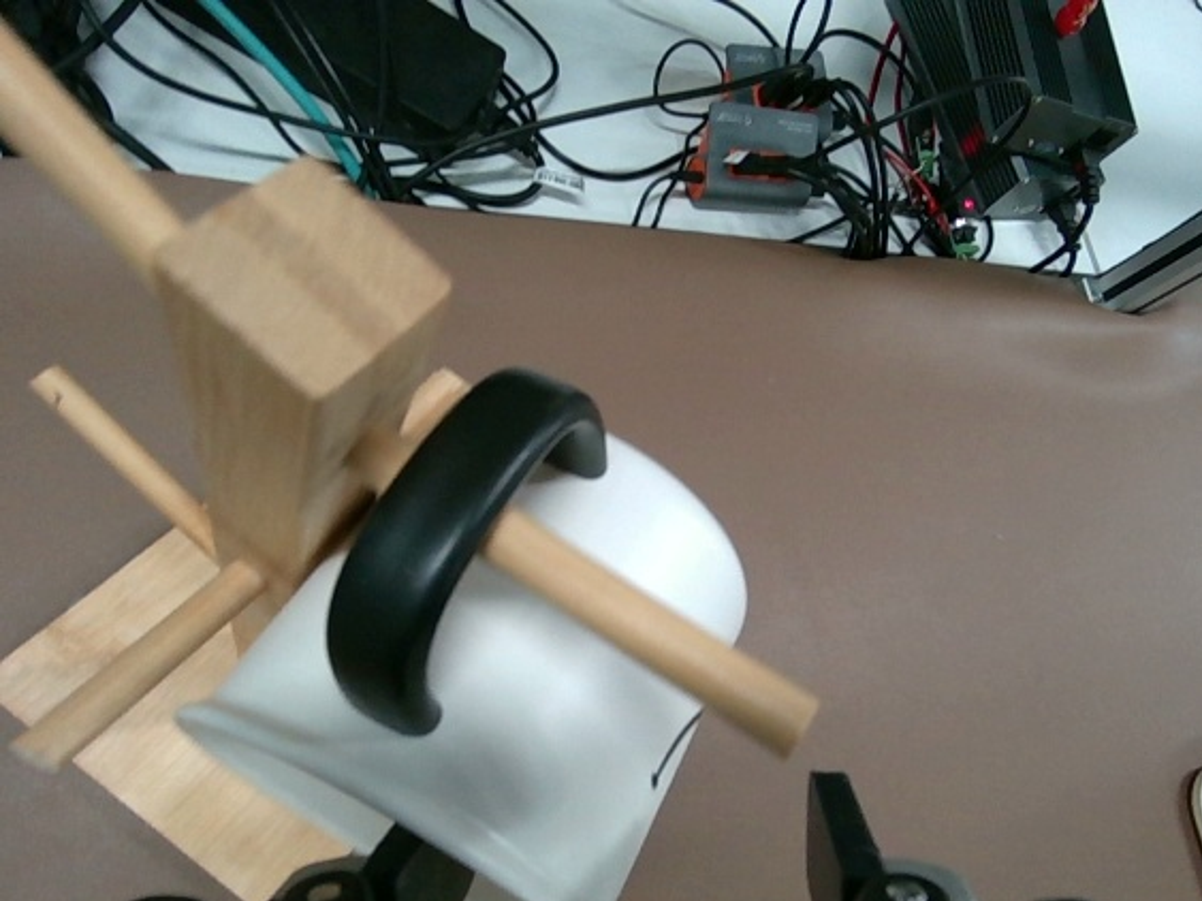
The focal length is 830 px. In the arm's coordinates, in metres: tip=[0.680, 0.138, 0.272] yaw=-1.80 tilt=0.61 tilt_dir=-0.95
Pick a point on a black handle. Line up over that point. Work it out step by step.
Black handle: at (519, 421)
Where the gripper would land: (638, 834)
Offset right in the picture ≈ -0.040 m
Offset up in the picture ≈ 0.057 m
Picture right, in the arm's axes = (cos(yaw), sin(yaw)) = (cos(-1.80), sin(-1.80)) = (-0.227, -0.974)
Picture up, in the arm's axes = (-sin(yaw), cos(yaw)) = (0.974, -0.227)
Move = offset right * picture right + offset up * picture up = -0.040 * (-0.227, -0.974) + 0.057 * (0.974, -0.227) = (0.065, 0.026) m
Goal = tip + move = (0.680, 0.138) + (0.065, 0.026) = (0.745, 0.164) m
Length of the move = sqrt(0.065^2 + 0.026^2) = 0.070 m
Already lined up (within 0.02 m)? 0.070 >= 0.02, so no
